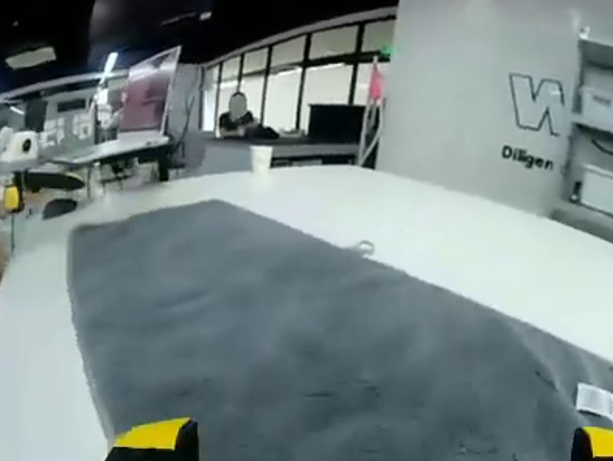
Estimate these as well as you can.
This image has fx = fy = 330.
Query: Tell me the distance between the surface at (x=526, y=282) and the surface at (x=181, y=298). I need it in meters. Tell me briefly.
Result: They're about 0.419 meters apart.
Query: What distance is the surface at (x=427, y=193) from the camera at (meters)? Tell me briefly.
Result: Estimated at 0.910 meters.
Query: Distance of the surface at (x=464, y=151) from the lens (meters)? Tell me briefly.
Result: About 2.523 meters.
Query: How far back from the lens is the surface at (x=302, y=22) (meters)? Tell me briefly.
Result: It's about 4.262 meters away.
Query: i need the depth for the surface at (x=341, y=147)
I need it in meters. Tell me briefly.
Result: Depth: 3.068 meters.
